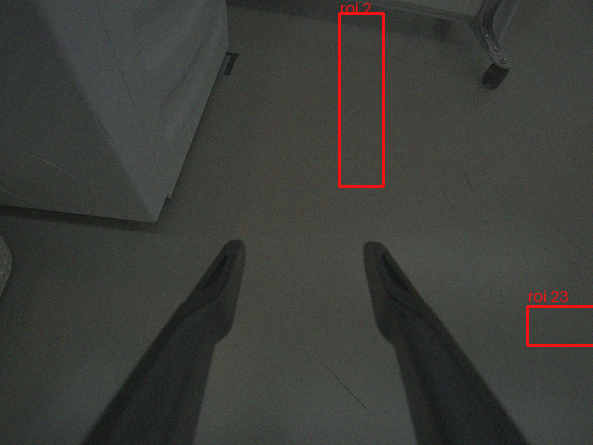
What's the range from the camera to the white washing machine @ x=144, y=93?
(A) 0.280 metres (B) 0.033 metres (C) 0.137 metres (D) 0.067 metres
A
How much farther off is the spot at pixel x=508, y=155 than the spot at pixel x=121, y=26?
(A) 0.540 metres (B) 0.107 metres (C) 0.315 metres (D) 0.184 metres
C
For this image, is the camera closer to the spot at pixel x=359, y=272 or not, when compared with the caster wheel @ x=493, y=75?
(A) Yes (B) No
A
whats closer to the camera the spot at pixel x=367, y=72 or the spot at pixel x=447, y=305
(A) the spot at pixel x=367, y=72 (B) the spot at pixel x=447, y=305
B
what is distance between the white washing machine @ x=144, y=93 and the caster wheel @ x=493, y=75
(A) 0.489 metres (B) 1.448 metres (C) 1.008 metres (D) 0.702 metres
D
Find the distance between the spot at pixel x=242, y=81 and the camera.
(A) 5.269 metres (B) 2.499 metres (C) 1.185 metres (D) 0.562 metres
D
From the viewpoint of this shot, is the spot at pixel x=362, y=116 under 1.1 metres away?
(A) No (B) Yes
B
